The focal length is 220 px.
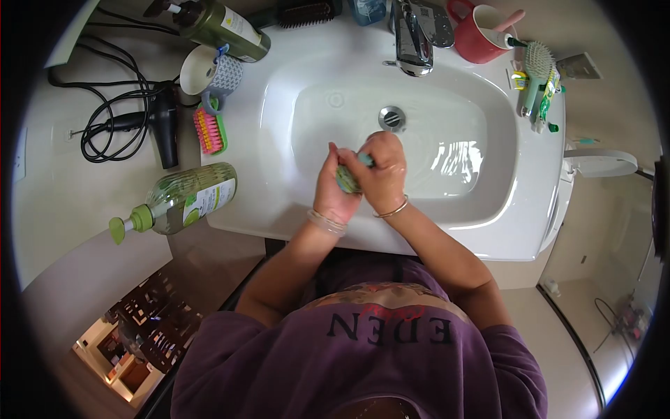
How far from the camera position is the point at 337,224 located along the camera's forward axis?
1.072 feet

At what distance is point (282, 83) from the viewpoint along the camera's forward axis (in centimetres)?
35.9

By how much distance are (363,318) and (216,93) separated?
0.44 metres

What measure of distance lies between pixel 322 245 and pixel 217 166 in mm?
261

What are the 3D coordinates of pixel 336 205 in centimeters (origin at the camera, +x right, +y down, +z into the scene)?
(-0.6, -0.7, 32.5)

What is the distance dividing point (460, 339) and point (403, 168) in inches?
8.88

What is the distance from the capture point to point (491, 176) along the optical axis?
363 mm

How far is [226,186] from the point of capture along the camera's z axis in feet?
1.16

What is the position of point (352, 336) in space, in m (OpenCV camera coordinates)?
(0.012, 0.123, 0.182)

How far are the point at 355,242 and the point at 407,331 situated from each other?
0.22 meters

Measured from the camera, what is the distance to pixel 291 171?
452 mm

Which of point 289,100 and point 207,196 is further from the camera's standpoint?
point 289,100

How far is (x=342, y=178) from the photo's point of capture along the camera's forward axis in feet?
1.08

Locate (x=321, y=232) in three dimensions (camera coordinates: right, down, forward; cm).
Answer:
(-2.9, 3.3, 31.9)

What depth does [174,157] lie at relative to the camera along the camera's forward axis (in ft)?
1.25

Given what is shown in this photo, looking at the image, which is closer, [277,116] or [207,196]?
[207,196]

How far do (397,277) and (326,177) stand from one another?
209 millimetres

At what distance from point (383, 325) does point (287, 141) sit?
1.261ft

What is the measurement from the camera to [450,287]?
27.7 centimetres

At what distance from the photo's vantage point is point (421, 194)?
459 millimetres
